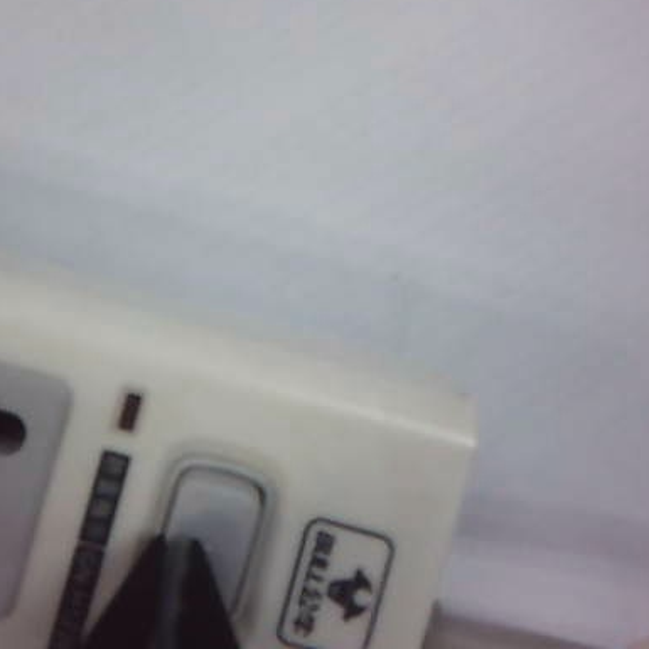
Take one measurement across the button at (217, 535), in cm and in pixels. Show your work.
True span: about 1.3 cm
Edge pixels: (166, 516), (255, 549)
Span in the image = sqrt((255 - 166)^2 + (549 - 516)^2) = 95 px
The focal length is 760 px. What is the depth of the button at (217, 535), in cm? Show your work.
Depth = focal length * true span / span in the image = 760 * 1.3 / 95 = 10.4 cm
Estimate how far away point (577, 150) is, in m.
0.14
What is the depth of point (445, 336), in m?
0.14
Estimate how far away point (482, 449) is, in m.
0.14
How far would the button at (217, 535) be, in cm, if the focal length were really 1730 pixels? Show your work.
Depth = focal length * true span / span in the image = 1730 * 1.3 / 95 = 23.7 cm
